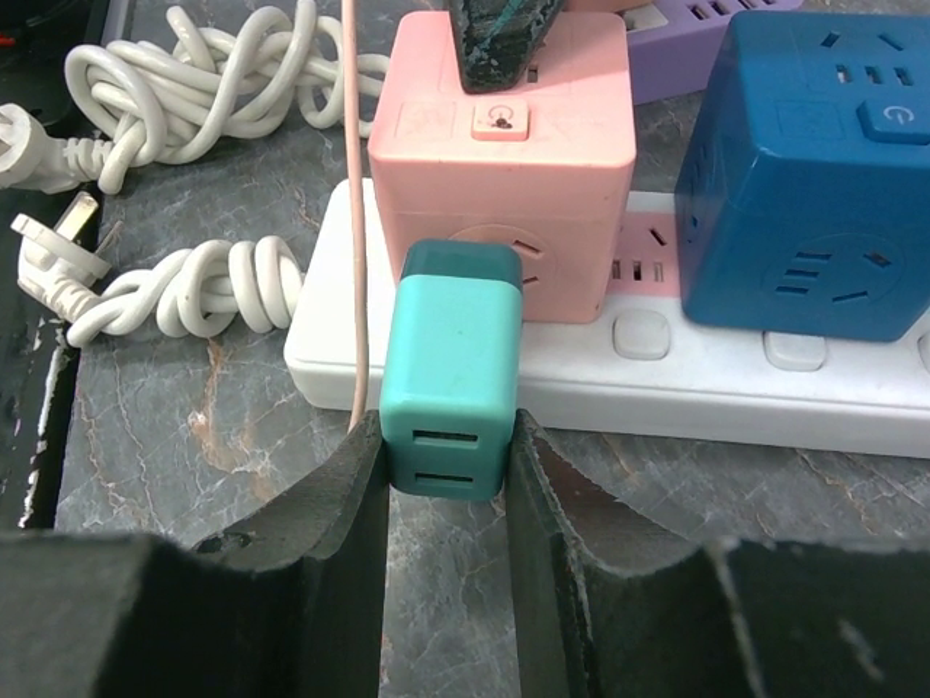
If the blue cube near x=872, y=159 were slid straight toward the teal plug, would it move left or right across the image?
Answer:
Left.
If a box is put right beside the blue cube near x=872, y=159 on its right-hand side in the picture, is it horizontally closer to the teal plug than the blue cube near x=872, y=159 is?
Answer:
No.
